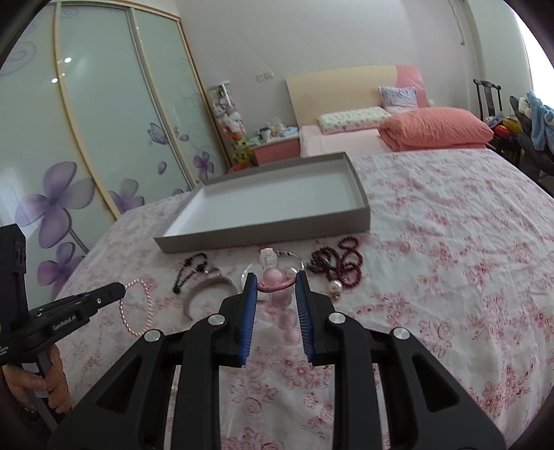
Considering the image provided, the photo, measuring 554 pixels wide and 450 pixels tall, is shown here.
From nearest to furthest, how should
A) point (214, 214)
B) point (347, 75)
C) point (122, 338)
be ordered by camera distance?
point (122, 338), point (214, 214), point (347, 75)

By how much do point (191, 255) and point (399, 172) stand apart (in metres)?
0.384

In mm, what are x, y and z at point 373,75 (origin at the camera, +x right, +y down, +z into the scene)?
(981, -1509, 1601)

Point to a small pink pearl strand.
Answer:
[133, 308]

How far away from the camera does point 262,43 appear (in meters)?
1.591

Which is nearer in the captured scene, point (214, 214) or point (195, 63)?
point (214, 214)

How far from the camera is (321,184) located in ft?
1.204

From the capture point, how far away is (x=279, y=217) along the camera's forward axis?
0.324m

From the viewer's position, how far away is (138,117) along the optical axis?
43.30 inches

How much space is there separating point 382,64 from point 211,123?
6.488 ft

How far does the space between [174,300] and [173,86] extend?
1944mm

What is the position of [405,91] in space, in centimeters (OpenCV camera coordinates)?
(129.6, -133.5, 154.5)

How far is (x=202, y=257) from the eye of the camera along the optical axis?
29.5 cm

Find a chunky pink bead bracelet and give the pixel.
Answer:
[275,280]

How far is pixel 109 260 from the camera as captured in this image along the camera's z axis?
375 mm

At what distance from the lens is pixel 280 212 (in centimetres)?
33.4

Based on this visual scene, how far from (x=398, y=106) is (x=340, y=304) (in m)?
2.205

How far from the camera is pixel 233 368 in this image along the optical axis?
153 millimetres

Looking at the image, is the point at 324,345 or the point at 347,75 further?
the point at 347,75
